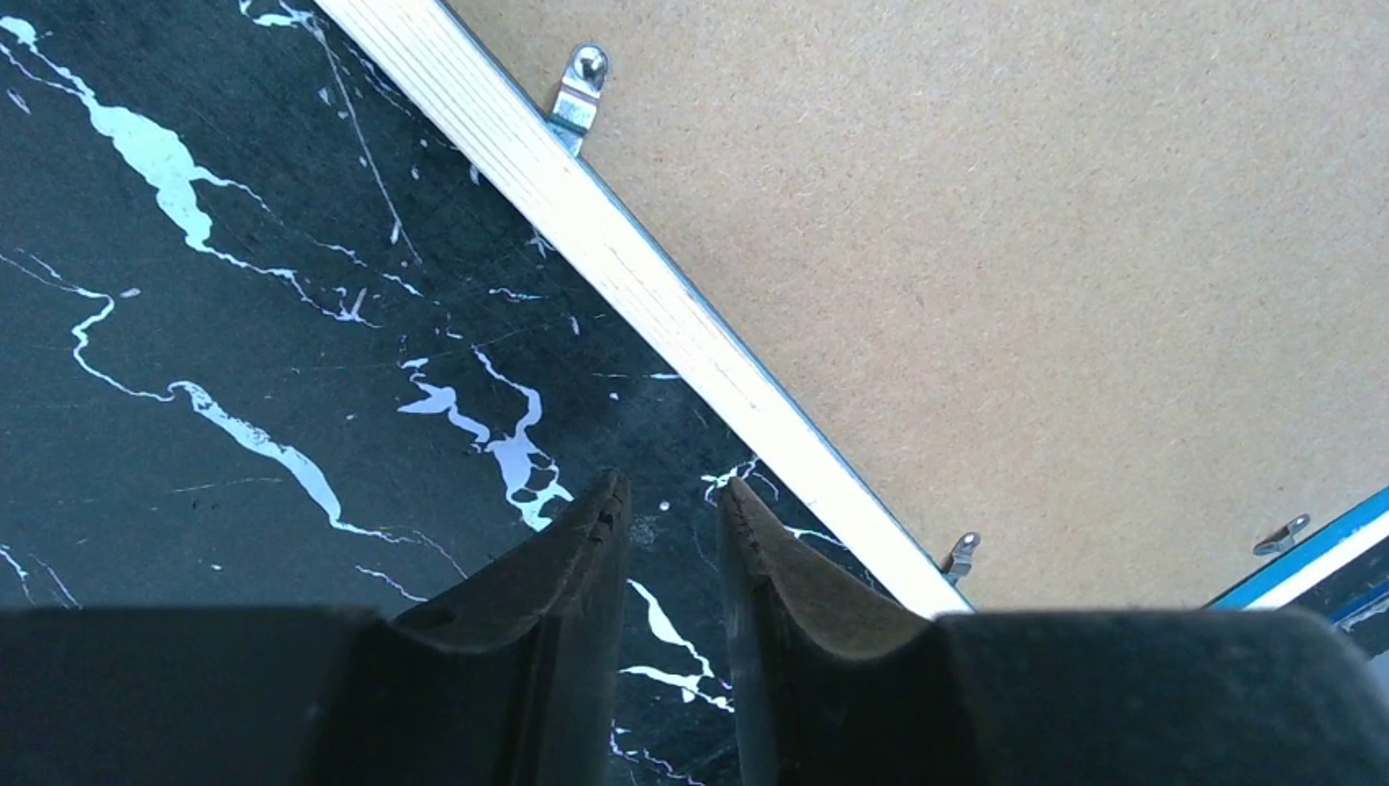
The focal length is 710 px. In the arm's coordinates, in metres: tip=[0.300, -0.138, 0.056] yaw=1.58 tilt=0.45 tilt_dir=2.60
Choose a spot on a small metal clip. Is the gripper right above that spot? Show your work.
Small metal clip: pixel (585, 72)
Spot straight below the gripper: (635, 400)
Error right in the image ≈ -0.009 m
Error up in the image ≈ 0.078 m
Image right, in the arm's axes = (cos(yaw), sin(yaw)) = (cos(1.58), sin(1.58)) = (-0.009, 1.000)
Image up, in the arm's axes = (-sin(yaw), cos(yaw)) = (-1.000, -0.009)
Move = error right × image right + error up × image up = -0.009 × (-0.009, 1.000) + 0.078 × (-1.000, -0.009) = (-0.078, -0.010) m
Target = tip + move = (0.300, -0.138) + (-0.078, -0.010) = (0.222, -0.148) m
Length of the move = √((-0.078)² + (-0.010)²) = 0.079 m
Lined up (within 0.02 m)? 0.079 ≥ 0.02, so no
